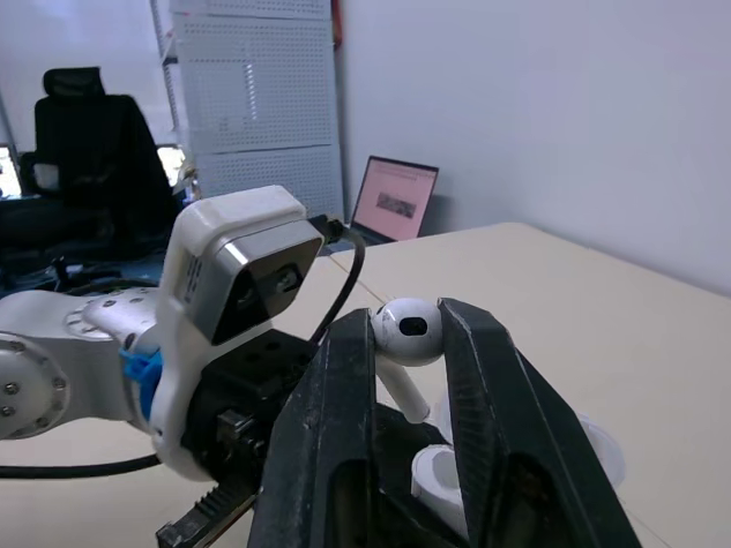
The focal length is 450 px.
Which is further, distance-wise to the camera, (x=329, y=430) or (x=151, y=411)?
(x=151, y=411)

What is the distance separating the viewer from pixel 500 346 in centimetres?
7.6

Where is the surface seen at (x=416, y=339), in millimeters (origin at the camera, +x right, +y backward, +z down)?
(11, -96, 14)

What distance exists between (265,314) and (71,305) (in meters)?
0.125

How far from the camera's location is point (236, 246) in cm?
13.2

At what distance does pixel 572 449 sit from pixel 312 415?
36mm

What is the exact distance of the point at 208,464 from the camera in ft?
0.526

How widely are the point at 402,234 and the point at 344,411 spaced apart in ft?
3.346

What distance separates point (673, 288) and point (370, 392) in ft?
2.112

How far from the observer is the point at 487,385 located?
68 mm

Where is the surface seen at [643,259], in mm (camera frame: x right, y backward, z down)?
(413, -659, -22)

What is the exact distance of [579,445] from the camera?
0.201 feet

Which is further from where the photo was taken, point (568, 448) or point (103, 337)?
point (103, 337)

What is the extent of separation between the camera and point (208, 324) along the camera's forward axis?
144 mm

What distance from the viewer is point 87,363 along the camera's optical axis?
20.3 centimetres

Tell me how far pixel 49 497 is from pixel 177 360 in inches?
8.50

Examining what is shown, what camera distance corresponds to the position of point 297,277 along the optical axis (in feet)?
0.533

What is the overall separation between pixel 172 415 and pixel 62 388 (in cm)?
8.1

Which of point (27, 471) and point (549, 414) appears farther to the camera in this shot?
point (27, 471)

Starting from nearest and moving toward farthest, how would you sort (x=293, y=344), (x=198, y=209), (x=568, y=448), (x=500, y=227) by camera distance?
(x=568, y=448) < (x=198, y=209) < (x=293, y=344) < (x=500, y=227)

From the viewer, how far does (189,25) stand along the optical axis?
120.8 cm

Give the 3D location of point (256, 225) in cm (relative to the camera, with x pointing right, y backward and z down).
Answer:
(-3.4, -14.1, -1.5)

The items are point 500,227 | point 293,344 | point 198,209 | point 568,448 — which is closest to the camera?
point 568,448
